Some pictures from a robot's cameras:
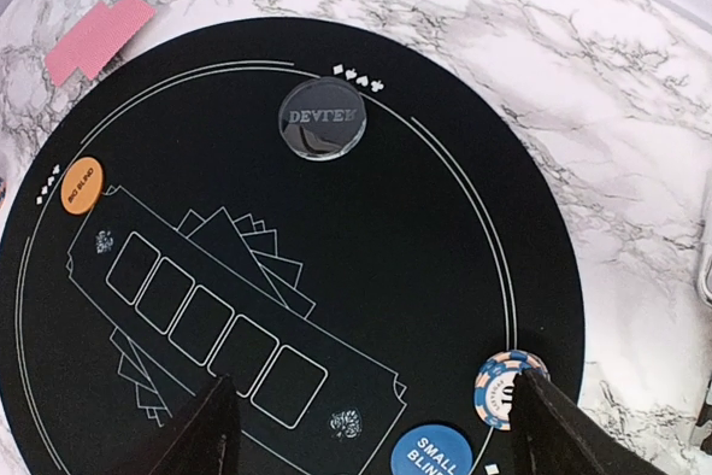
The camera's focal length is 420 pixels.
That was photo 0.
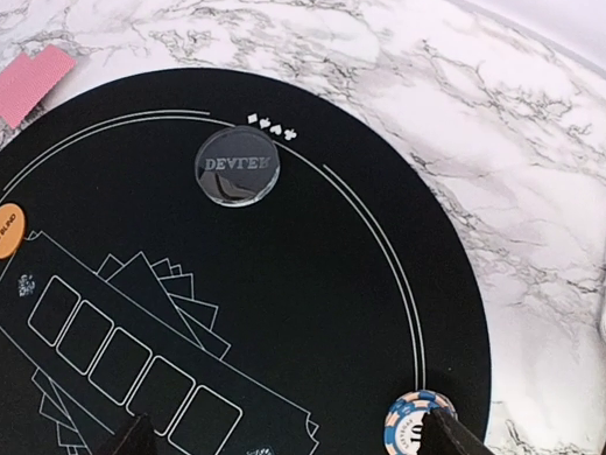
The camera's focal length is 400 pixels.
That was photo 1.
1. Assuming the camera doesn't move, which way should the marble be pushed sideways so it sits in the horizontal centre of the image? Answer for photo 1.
Left
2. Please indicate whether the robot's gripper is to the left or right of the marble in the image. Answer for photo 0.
Left
